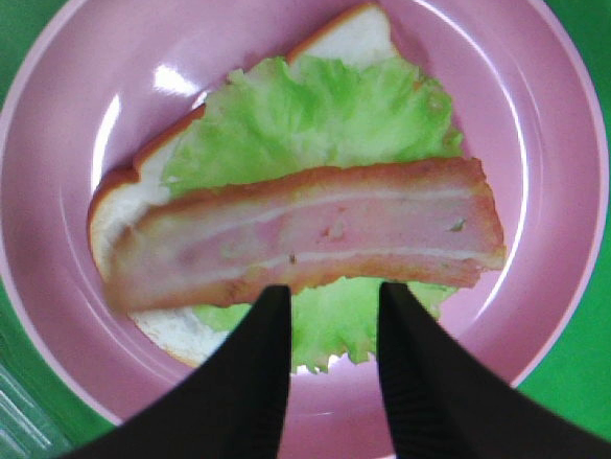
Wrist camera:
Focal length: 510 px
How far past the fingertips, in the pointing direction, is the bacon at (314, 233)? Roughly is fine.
The bacon at (314, 233): 6 cm.
